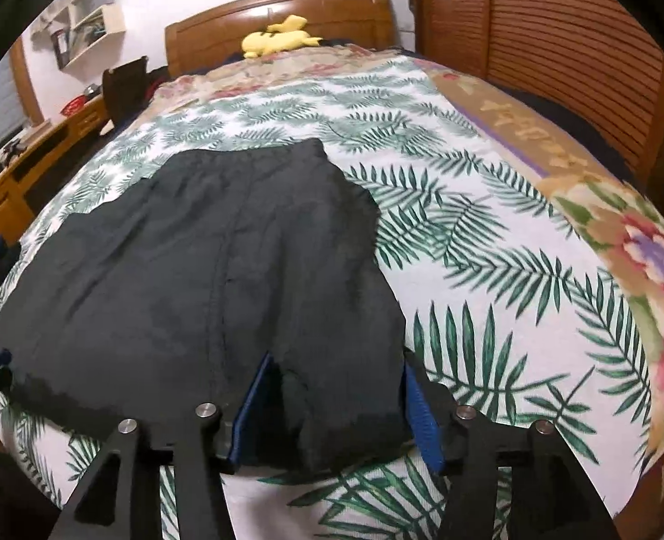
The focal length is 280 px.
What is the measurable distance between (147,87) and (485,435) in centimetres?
196.2

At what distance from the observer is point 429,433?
0.228 feet

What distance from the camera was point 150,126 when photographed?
70.4cm

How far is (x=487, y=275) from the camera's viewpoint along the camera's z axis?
180mm

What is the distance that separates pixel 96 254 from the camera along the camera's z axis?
0.691 feet

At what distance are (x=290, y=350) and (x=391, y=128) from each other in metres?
0.38

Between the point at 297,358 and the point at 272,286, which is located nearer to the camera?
the point at 297,358

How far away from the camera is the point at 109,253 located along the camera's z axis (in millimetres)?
202

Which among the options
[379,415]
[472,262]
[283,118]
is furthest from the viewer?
[283,118]

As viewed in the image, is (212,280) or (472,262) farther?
(472,262)

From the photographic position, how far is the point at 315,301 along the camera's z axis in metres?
0.13

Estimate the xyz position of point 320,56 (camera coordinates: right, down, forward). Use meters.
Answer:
(-0.062, -1.075, 1.102)

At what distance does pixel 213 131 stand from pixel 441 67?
60.5 cm

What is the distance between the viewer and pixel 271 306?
13.1 centimetres

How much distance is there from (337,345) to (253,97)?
2.637 ft

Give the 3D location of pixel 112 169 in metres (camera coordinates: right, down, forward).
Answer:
(-0.540, -0.256, 0.501)

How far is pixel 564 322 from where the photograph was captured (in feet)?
0.43

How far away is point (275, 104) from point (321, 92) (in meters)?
0.12

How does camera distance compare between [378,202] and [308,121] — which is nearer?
[378,202]

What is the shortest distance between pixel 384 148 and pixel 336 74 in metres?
0.65

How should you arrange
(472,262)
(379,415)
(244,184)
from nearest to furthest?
1. (379,415)
2. (472,262)
3. (244,184)

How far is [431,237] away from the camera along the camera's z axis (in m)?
0.22

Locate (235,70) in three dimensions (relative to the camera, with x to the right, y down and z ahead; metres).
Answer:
(-0.509, -1.062, 1.142)
